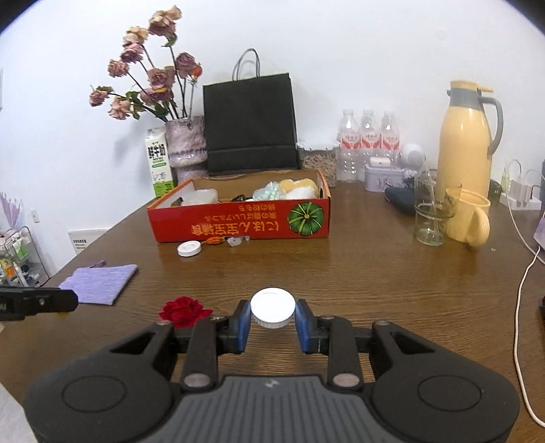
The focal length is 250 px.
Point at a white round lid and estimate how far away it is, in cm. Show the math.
Pixel: (273, 307)
Opposite edges: (272, 287), (272, 329)
Size in pixels = 329 - 287 = 42 px
Physical size ≈ 2.6 cm
Depth = focal length * physical size / size in pixels = 250 * 2.6 / 42 = 15.5 cm
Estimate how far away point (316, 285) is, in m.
0.313
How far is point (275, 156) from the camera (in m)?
0.657
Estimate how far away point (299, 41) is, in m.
0.570
